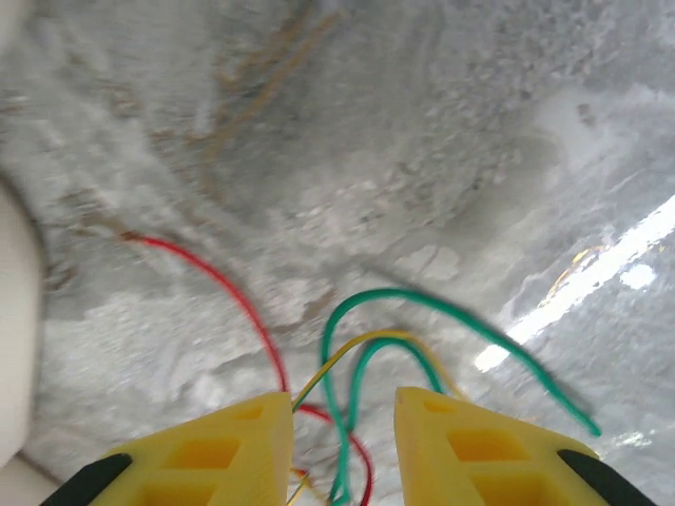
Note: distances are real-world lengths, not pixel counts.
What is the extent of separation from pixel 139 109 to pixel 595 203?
12.4cm

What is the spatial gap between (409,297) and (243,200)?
0.190 feet

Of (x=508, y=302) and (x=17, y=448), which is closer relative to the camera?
(x=508, y=302)

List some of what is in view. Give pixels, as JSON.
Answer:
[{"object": "green strand", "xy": [428, 300]}, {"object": "red strand", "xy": [229, 287]}]

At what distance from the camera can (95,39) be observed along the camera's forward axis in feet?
0.372

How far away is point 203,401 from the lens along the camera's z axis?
0.190m

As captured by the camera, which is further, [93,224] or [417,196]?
[93,224]

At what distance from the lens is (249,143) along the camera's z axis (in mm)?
114

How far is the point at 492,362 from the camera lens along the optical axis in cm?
12.5

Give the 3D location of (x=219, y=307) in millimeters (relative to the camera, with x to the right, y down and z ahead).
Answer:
(-44, 20, 153)

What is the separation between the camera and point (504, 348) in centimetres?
12.1

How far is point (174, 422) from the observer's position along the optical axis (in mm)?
210

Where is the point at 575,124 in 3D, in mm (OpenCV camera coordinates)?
(50, -27, 87)

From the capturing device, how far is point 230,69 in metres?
0.105

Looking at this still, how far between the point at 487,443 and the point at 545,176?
0.059 meters

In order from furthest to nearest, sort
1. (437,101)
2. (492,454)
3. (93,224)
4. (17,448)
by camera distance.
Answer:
1. (17,448)
2. (93,224)
3. (437,101)
4. (492,454)

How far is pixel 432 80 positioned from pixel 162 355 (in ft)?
0.520

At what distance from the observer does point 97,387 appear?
0.716 ft
